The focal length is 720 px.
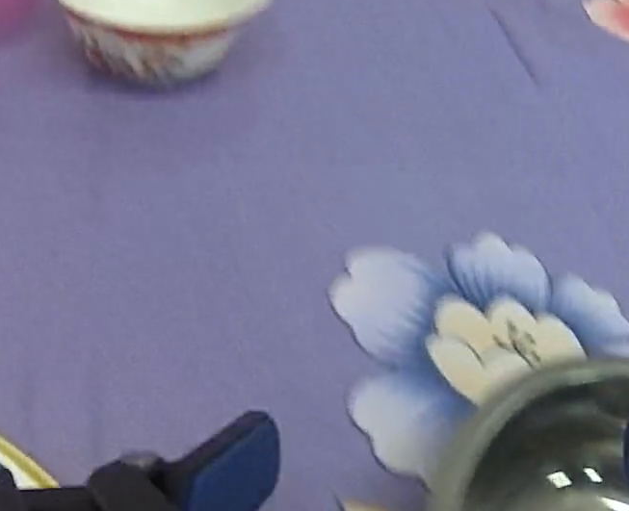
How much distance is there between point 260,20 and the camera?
41.0 cm

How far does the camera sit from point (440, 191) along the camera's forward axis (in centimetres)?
33.5

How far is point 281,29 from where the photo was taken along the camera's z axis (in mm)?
407

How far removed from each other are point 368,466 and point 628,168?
250 millimetres

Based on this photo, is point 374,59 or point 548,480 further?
point 374,59

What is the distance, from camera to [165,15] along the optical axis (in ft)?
1.212

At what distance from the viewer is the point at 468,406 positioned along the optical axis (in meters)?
0.256

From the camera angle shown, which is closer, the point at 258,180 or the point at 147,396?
the point at 147,396

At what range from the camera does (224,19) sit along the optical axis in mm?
305

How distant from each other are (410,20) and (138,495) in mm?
408

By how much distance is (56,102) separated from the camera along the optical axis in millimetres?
327

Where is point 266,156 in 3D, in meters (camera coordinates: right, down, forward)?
(-0.023, -0.045, 0.328)

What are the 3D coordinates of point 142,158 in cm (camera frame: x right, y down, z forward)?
(-7.8, -4.2, 31.1)

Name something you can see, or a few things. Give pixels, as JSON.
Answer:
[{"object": "white patterned bowl", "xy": [162, 15]}]

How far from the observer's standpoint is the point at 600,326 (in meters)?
0.293

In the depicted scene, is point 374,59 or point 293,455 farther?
point 374,59

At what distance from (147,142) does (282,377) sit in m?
0.133

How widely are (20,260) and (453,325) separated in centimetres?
17.2
